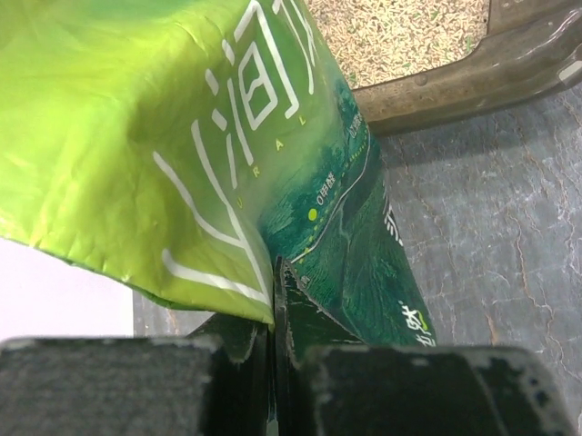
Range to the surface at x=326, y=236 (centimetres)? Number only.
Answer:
17.2
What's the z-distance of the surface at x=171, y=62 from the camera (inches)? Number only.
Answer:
3.2
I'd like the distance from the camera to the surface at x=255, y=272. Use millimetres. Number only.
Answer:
99
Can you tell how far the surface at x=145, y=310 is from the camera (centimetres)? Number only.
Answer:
60.0
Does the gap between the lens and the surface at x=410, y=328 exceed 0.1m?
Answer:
Yes
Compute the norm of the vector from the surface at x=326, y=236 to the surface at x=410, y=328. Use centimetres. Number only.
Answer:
7.3
